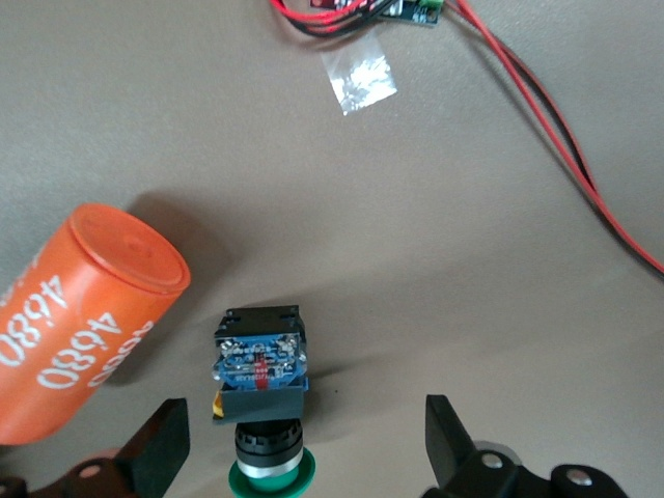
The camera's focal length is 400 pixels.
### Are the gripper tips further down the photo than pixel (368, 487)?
no

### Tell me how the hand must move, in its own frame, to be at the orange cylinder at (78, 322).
left: 7.2 cm; up: 4.3 cm; back: 3.3 cm

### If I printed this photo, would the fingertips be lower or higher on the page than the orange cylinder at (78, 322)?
lower

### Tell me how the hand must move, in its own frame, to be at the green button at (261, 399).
left: 1.9 cm; up: 0.4 cm; back: 0.4 cm

